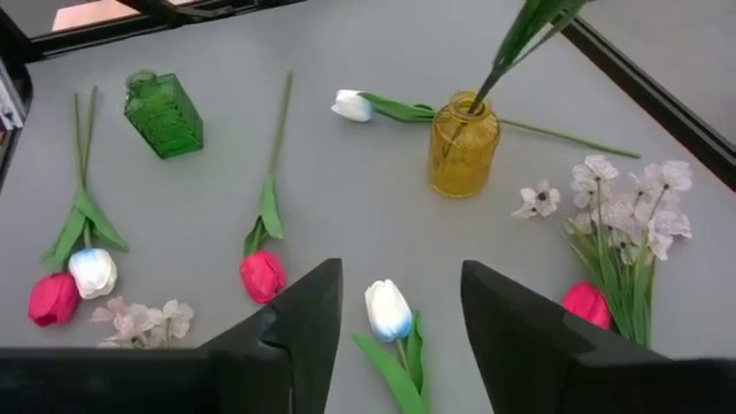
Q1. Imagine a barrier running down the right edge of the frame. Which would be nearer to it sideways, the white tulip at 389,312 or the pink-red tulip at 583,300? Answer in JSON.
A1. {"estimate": "the pink-red tulip"}

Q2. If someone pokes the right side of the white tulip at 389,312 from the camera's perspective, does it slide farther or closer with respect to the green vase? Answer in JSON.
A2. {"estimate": "closer"}

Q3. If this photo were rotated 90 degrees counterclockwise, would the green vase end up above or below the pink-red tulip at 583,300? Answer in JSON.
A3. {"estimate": "below"}

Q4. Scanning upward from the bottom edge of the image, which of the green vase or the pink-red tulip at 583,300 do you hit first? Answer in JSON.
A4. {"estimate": "the pink-red tulip"}

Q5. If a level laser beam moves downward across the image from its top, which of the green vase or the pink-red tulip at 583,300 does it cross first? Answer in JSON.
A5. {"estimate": "the green vase"}

